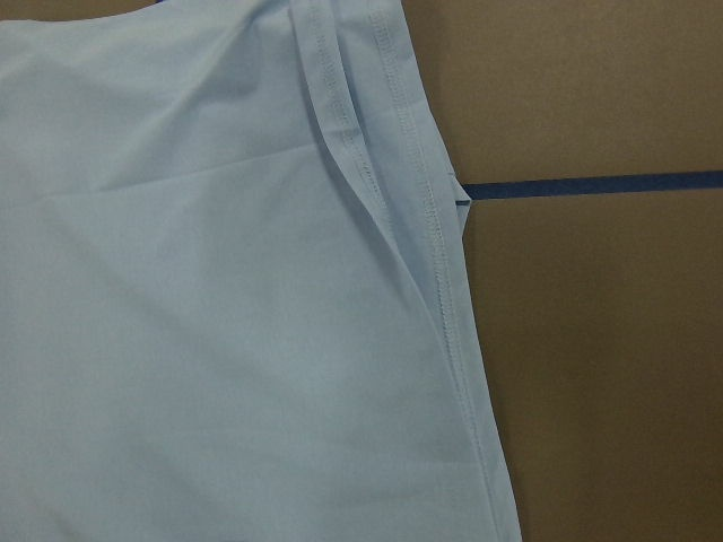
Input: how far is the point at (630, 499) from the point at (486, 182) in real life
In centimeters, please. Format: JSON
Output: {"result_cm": 19.3}
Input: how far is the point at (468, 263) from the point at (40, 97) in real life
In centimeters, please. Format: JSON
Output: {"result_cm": 33.8}
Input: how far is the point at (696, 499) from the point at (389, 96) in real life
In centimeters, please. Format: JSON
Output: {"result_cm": 28.8}
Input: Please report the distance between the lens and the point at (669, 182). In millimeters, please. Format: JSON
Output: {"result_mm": 295}
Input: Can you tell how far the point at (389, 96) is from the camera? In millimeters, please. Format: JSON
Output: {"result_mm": 334}
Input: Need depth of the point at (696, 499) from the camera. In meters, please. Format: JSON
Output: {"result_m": 0.274}
